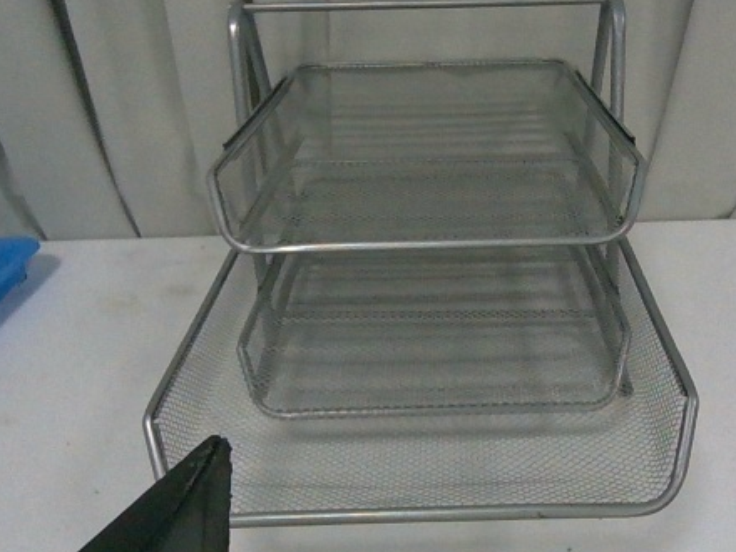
**Question:** If I'm looking through this camera, how far away is the rack at (x=432, y=240)? (Unit: mm)
**Answer:** 367mm.

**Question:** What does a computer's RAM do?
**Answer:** Temporarily stores data in use

**Question:** Report the depth value at the spot at pixel (x=469, y=542). (Unit: mm)
**Answer:** 383mm.

**Question:** Could you tell me how far apart the spot at pixel (x=469, y=542) and the spot at pixel (x=579, y=107) really are? (Unit: mm)
**Answer:** 354mm.

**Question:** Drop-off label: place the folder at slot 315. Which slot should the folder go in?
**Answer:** Slot 315

**Question:** Not the pixel distance, the real one: how far is the spot at pixel (x=393, y=171) from the rack at (x=432, y=240)? (Unit: mm)
**Answer:** 322mm.

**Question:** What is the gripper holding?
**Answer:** The gripper isn't holding anything.

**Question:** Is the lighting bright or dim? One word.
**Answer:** Dim

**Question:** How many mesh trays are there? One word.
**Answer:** Three

